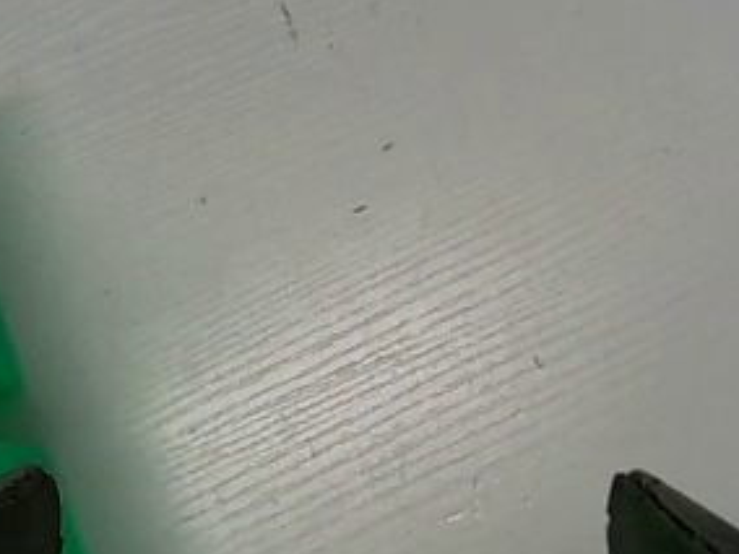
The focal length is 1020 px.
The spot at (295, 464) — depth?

Somewhere near 31.0 centimetres.

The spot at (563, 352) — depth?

Somewhere near 30.6 centimetres.

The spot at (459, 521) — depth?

Somewhere near 29.9 centimetres.

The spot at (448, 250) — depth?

Somewhere near 31.9 centimetres.

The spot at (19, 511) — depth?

Somewhere near 13.0 centimetres.

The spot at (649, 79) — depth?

Somewhere near 32.3 centimetres.

